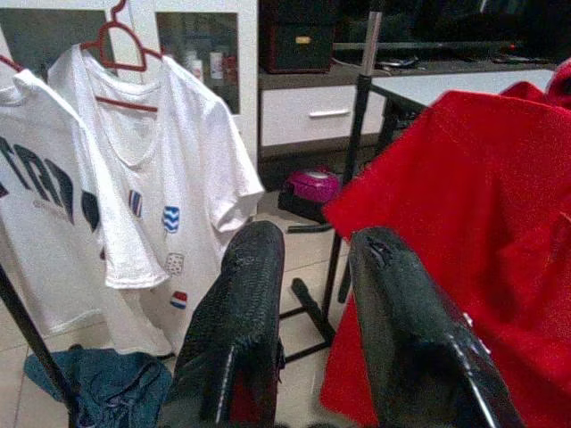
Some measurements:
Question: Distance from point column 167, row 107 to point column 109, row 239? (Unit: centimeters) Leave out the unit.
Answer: 20.0

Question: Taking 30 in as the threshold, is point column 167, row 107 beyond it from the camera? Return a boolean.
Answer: False

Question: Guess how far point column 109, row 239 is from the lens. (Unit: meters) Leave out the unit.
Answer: 0.483

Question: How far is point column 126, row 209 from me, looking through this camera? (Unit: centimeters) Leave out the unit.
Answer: 47.9

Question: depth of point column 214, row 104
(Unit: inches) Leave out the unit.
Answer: 19.3

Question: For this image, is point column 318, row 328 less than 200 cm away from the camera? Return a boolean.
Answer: True

